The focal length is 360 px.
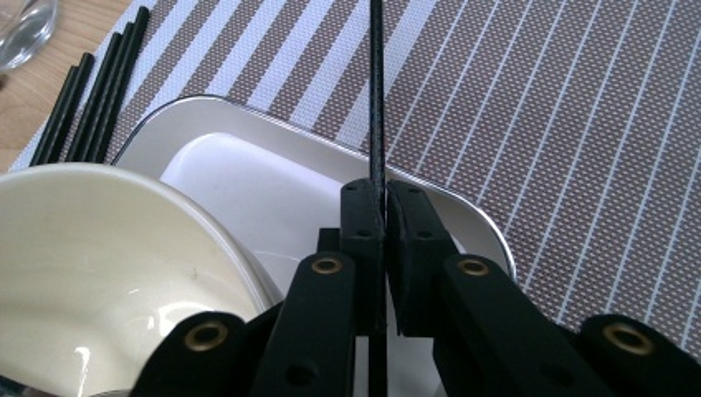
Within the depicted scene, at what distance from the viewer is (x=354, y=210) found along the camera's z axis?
90mm

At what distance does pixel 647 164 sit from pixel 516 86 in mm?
54

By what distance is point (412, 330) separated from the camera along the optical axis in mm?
80

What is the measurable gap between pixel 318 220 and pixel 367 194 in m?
0.046

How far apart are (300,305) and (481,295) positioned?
0.032 metres

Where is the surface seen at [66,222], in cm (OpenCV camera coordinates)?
(-7.5, 0.6, 9.5)

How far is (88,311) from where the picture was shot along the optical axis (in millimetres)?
123

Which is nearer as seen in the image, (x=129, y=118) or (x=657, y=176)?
(x=657, y=176)

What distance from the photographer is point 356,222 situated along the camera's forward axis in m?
0.085

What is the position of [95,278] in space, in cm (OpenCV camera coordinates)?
(-8.3, 2.6, 11.6)

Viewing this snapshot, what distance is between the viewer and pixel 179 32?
17.9 cm

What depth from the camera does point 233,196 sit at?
147 mm

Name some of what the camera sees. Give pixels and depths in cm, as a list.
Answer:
- cream bowl [90,255]: 10.8 cm
- white tray [248,177]: 14.8 cm
- placemat [577,124]: 13.7 cm

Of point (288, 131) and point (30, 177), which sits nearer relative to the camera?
point (30, 177)

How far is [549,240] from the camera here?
127mm

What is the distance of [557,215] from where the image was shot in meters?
0.128

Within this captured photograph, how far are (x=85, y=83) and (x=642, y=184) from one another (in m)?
0.248

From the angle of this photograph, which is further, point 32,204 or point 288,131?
point 288,131
